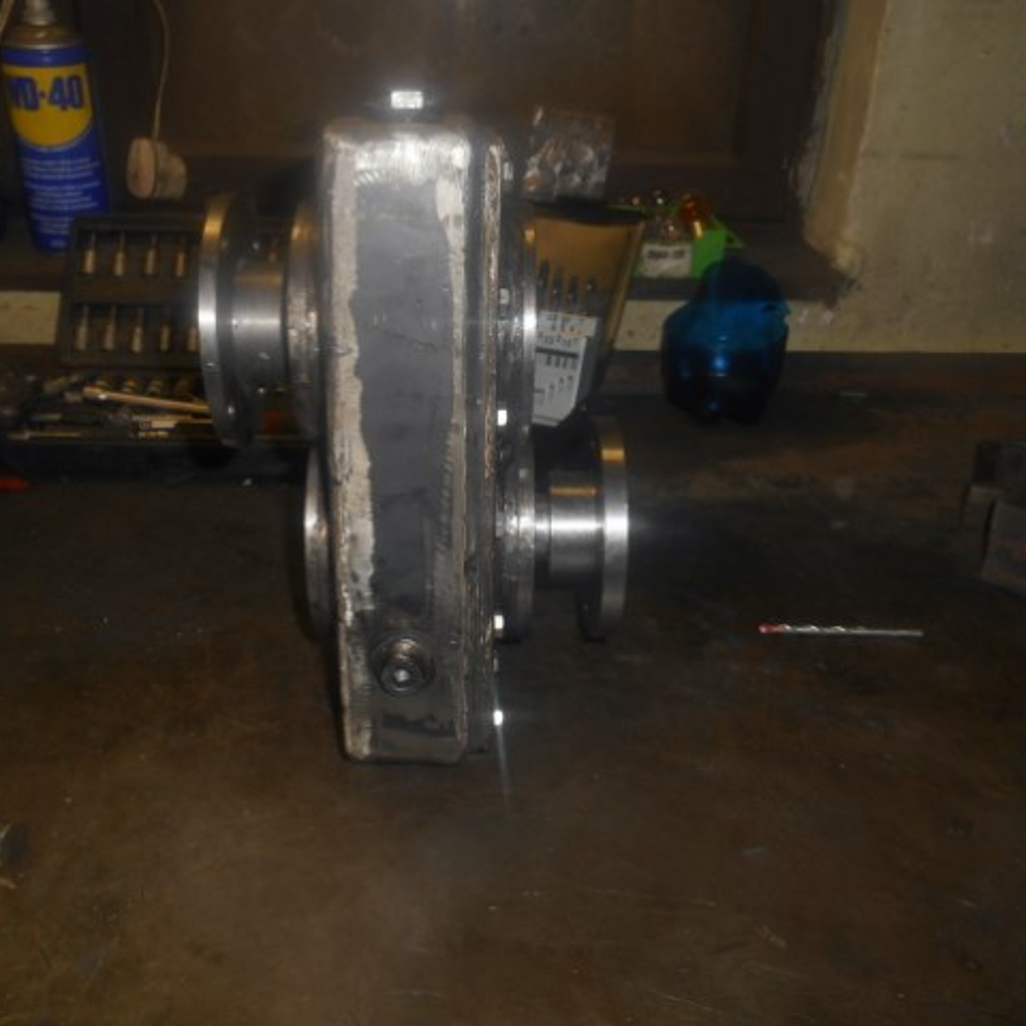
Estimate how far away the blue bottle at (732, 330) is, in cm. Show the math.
Endpoints: (726, 256), (726, 421)
True size ≈ 10.7 cm
Size in the image = 421 − 256 = 165 px
Focal length ≈ 1030 px
Depth = focal length × true size ÷ size in the image = 1030 × 10.7 ÷ 165 = 66.8 cm
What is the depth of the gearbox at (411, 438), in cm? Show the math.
Endpoints: (239, 196), (456, 762)
True size ≈ 21.0 cm
Size in the image = √((456 − 239)² + (762 − 196)²) = 606 px
Depth = focal length × true size ÷ size in the image = 1030 × 21.0 ÷ 606 = 35.7 cm
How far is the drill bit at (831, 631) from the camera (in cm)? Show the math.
Endpoints: (757, 628), (924, 633)
True size ≈ 6.9 cm
Size in the image = √((924 − 757)² + (633 − 628)²) = 167 px
Depth = focal length × true size ÷ size in the image = 1030 × 6.9 ÷ 167 = 42.6 cm
